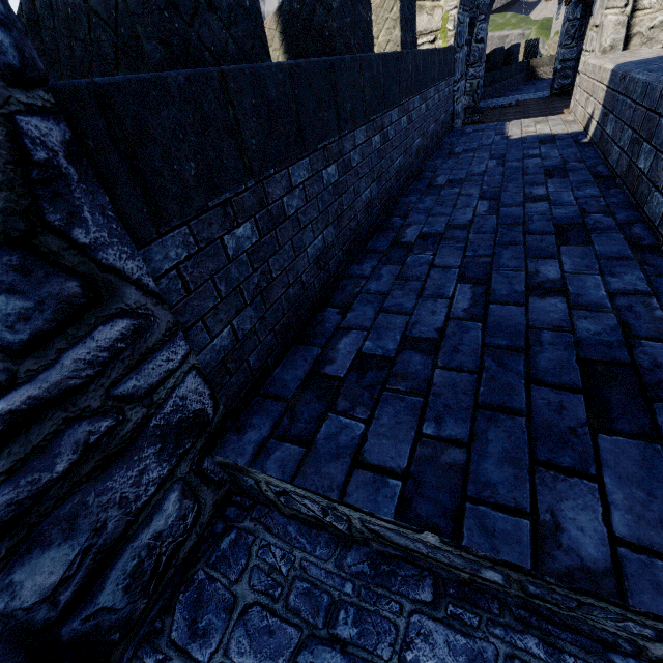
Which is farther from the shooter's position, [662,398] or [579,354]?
[579,354]

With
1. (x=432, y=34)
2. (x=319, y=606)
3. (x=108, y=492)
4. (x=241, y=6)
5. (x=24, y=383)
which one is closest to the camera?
(x=24, y=383)

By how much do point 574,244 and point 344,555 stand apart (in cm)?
321

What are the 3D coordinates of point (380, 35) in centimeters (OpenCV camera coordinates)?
(91, -549, 616)

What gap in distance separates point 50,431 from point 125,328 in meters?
0.43

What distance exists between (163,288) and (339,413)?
3.77 ft

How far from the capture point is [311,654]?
1494 millimetres

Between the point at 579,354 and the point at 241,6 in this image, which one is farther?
the point at 241,6

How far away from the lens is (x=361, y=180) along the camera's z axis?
350 centimetres

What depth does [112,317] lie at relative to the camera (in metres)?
1.28

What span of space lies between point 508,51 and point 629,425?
950 inches

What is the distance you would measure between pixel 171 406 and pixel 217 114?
1.47 metres

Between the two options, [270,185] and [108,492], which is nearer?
[108,492]

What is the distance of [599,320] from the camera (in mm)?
2211

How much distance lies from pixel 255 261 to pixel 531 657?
233cm

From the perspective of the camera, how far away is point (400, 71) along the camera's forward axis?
4.24m

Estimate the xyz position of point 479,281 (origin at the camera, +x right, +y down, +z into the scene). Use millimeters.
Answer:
(1278, -435, 2869)

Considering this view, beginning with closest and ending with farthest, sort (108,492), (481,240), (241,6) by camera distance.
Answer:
(108,492) → (241,6) → (481,240)

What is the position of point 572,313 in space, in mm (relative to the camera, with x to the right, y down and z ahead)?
(1693, -127, 2330)

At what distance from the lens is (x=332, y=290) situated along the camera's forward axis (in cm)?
315

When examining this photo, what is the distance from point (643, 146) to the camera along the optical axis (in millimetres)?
3430

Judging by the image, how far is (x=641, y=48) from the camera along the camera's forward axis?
6.60 m

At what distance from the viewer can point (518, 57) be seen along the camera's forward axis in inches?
741
